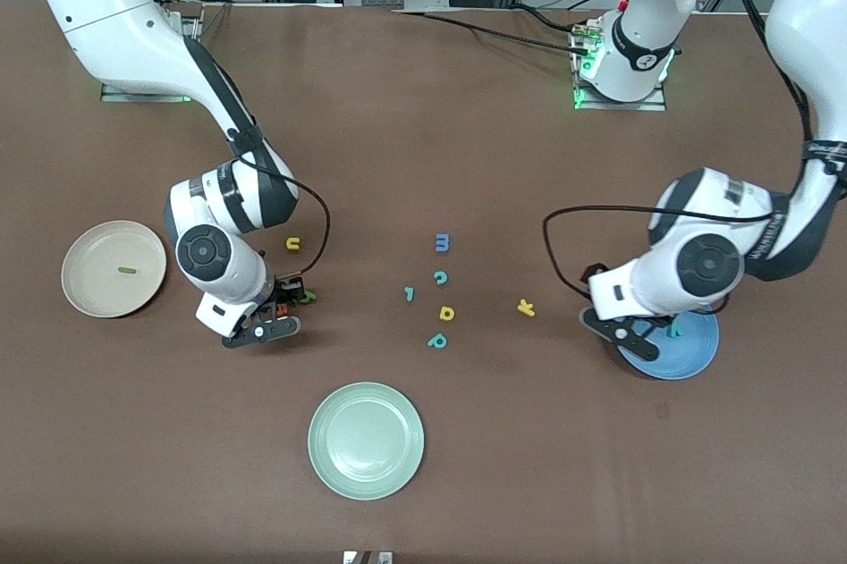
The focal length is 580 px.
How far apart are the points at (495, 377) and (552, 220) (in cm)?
34.6
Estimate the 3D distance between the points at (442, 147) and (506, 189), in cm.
16.1
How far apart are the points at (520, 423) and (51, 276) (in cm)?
93.2
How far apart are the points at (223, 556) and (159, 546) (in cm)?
10.8
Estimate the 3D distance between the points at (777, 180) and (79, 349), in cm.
142.1
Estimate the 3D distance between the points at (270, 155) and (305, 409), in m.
0.474
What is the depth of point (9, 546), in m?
0.970
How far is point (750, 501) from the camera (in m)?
0.998
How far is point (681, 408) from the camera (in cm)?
104.9
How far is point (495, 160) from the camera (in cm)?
121.3
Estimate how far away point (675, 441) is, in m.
1.029
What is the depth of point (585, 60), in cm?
126.7
